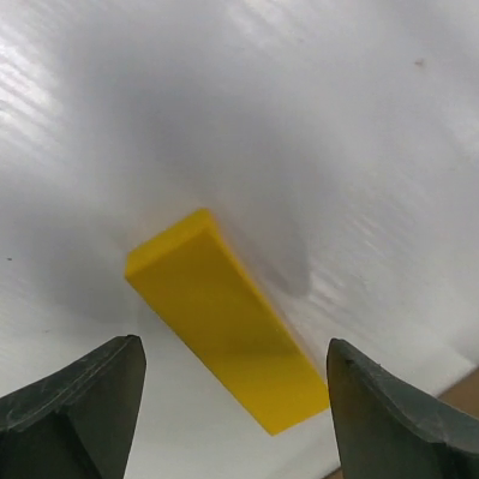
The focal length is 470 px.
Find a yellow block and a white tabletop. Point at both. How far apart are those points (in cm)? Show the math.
Yellow block: pixel (225, 318), depth ≈ 14.7 cm
White tabletop: pixel (423, 120), depth ≈ 13.3 cm
Offset across the image ≈ 8.1 cm
Depth offset = 14.7 - 13.3 = 1.4 cm
Distance = sqrt(offset across the image^2 + depth offset^2) = sqrt(8.1^2 + 1.4^2) = 8.2 cm
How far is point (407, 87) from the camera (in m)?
0.128
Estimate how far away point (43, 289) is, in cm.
14.9
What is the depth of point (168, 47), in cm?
11.6
